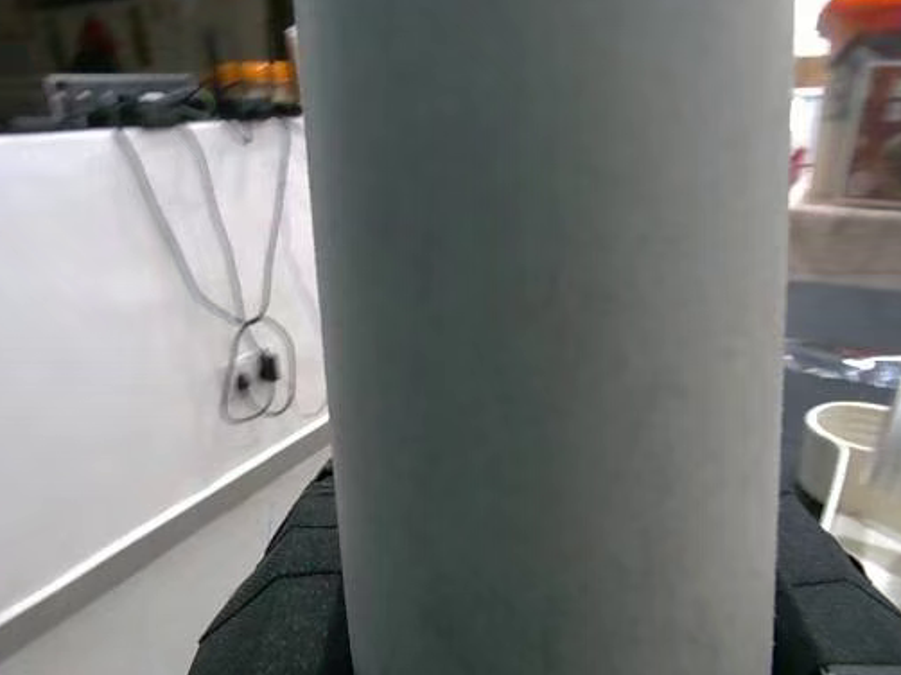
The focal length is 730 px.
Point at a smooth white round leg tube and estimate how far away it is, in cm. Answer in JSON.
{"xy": [551, 167], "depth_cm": 5.2}
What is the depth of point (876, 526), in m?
0.29
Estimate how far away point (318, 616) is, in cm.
6.7
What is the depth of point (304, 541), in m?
0.07
